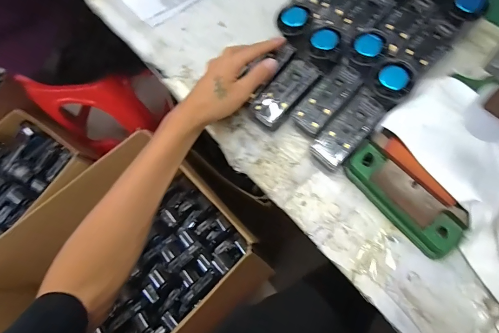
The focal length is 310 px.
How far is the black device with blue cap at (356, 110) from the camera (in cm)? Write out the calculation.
Edges: (408, 65), (318, 161)
Real span ≈ 16.6 cm
Span in pixels = sqrt((408 - 318)^2 + (161 - 65)^2) = 132 px
Distance from the camera = focal length * real span / span in pixels = 310 * 16.6 / 132 = 39.0 cm
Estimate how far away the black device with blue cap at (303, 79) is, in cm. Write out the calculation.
Edges: (338, 30), (258, 122)
Real span ≈ 16.5 cm
Span in pixels = sqrt((338 - 258)^2 + (122 - 30)^2) = 122 px
Distance from the camera = focal length * real span / span in pixels = 310 * 16.5 / 122 = 41.9 cm
